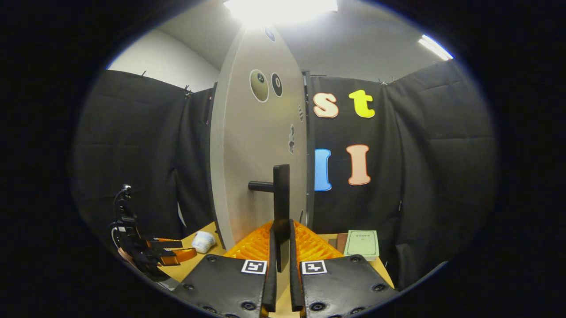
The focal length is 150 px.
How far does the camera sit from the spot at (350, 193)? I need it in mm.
Depth: 866mm.
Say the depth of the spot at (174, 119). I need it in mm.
About 870mm from the camera.
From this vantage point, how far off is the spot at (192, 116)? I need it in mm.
886mm, roughly.
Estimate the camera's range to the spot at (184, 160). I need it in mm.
That's 902mm.
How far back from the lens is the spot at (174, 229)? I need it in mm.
About 797mm from the camera.
